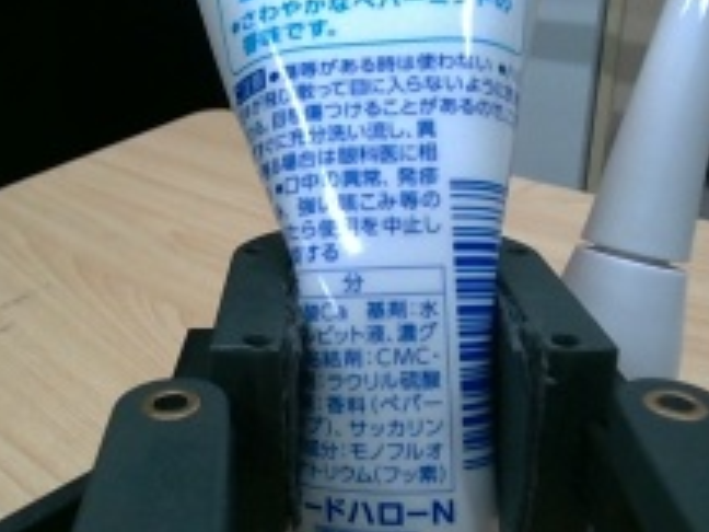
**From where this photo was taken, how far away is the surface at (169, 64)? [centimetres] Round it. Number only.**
145

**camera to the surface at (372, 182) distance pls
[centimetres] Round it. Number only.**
9

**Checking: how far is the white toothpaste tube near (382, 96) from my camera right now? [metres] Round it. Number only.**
0.09

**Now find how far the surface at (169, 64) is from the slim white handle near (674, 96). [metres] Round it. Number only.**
1.44

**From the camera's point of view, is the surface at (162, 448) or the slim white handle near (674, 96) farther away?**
slim white handle near (674, 96)

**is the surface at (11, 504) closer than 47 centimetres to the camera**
yes

